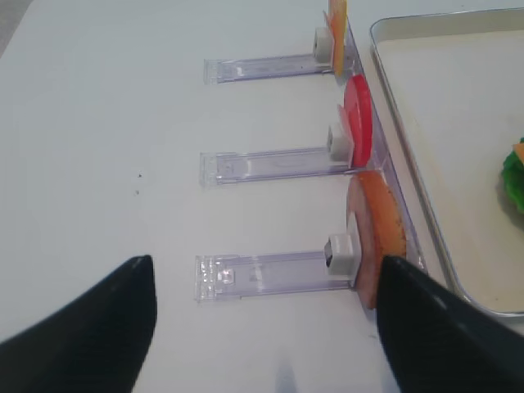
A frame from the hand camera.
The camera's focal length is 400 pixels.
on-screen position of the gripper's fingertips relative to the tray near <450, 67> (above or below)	below
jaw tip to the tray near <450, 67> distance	392 mm
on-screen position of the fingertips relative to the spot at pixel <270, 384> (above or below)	above
